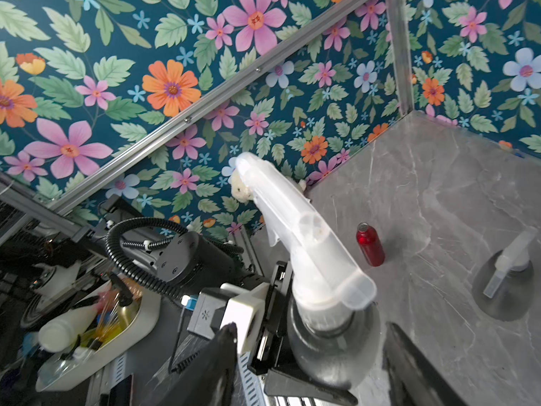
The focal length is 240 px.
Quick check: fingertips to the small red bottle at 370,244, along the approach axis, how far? 364 mm
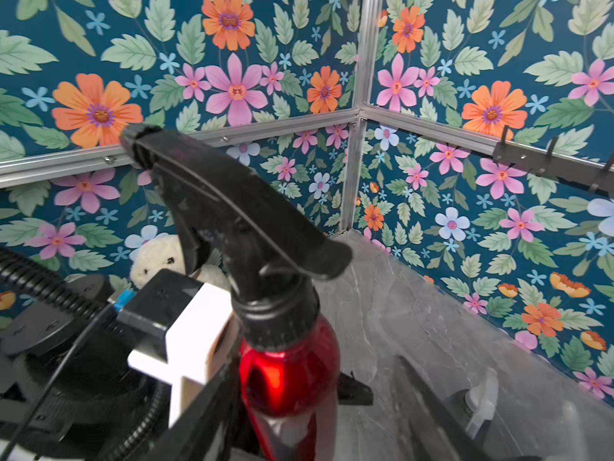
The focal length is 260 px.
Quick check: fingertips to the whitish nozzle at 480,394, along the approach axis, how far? 163 mm
